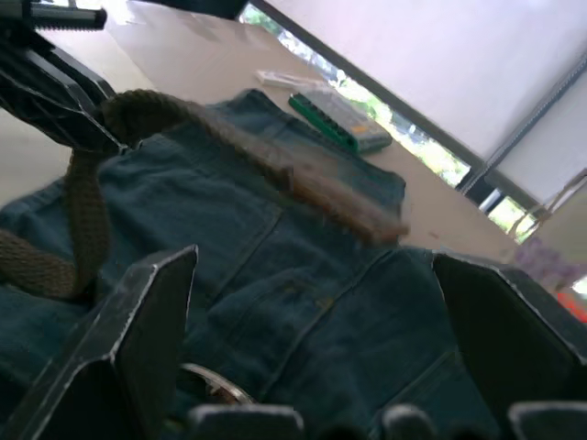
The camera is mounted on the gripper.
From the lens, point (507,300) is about 7.2 cm away.
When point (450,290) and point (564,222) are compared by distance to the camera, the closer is point (450,290).
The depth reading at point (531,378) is 6.6 cm.
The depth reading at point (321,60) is 95.1 cm.
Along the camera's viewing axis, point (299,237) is 33.5 cm out.
